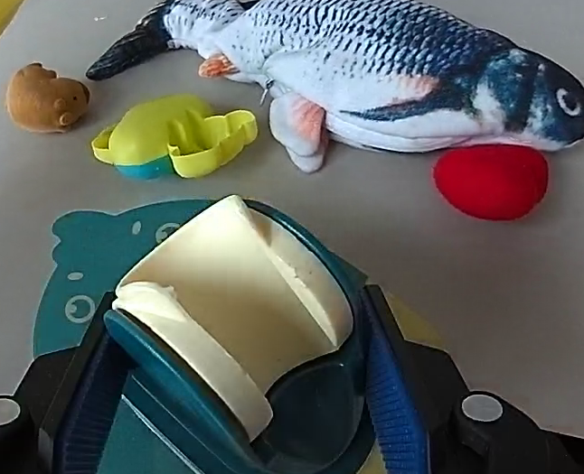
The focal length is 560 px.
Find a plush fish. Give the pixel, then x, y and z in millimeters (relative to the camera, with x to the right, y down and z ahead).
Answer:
(378, 65), at (36, -69, 218)

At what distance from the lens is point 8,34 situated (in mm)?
360

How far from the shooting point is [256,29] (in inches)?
9.82

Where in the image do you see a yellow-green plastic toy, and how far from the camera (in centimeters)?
(179, 137), 22.6 centimeters

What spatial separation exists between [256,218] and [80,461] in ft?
0.164

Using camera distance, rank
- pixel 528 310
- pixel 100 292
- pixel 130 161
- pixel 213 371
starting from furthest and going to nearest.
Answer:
pixel 130 161 → pixel 528 310 → pixel 100 292 → pixel 213 371

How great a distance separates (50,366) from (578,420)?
6.40 inches

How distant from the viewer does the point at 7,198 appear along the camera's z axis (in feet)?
0.823

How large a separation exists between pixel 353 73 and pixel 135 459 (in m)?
0.172

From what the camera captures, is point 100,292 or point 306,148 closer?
point 100,292

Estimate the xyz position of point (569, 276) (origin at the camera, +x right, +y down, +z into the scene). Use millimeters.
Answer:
(107, 18, 196)

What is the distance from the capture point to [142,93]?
290mm

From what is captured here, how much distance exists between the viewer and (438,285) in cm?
20.2

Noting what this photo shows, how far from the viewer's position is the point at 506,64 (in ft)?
0.680

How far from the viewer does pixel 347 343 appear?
0.105 m

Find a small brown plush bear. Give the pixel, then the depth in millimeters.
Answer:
(48,98), 260 millimeters

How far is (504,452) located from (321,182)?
17.7 centimetres

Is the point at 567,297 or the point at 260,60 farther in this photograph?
the point at 260,60

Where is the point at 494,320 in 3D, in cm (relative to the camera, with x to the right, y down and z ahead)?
(7.3, 3.1, 19.0)

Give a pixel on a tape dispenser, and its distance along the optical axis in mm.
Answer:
(242, 327), 91 mm

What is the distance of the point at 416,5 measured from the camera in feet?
0.751
